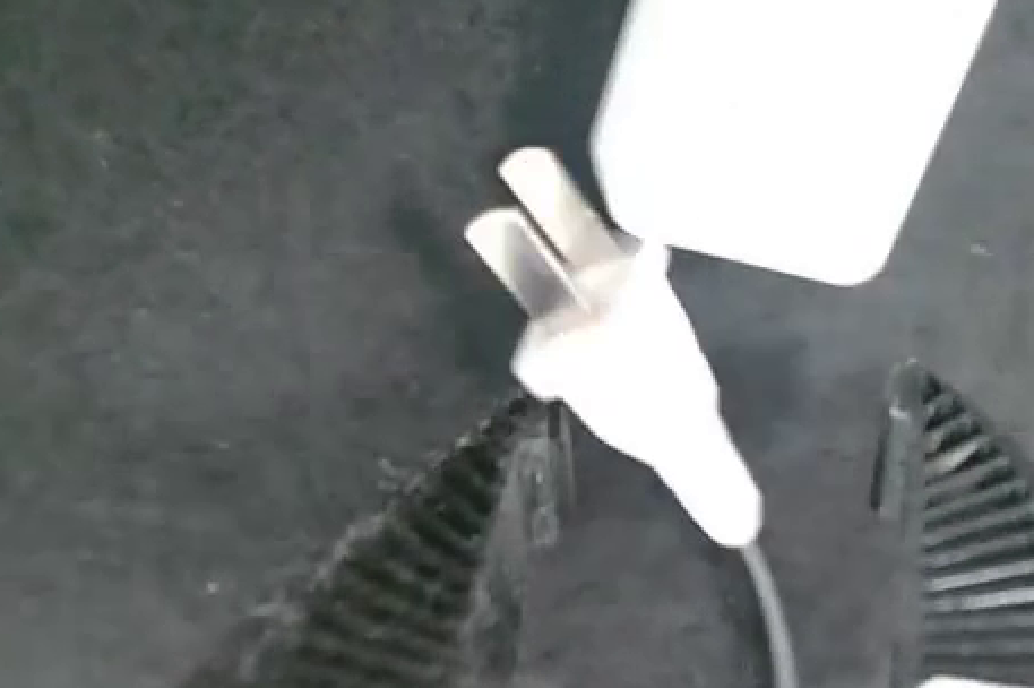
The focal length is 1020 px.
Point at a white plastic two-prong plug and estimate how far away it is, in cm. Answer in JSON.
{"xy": [609, 347], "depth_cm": 12.1}
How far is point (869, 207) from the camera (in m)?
0.112
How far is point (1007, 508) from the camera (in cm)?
10.3
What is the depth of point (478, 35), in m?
0.109
